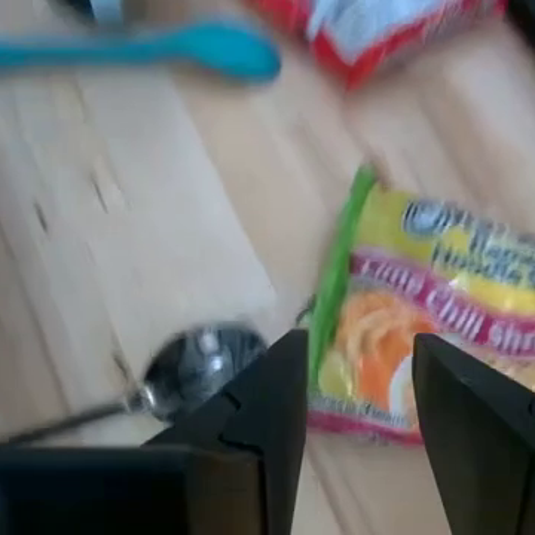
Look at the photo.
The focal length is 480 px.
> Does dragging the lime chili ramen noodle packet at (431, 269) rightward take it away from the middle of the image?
Yes
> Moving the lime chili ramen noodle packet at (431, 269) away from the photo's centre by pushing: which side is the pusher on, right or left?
Left
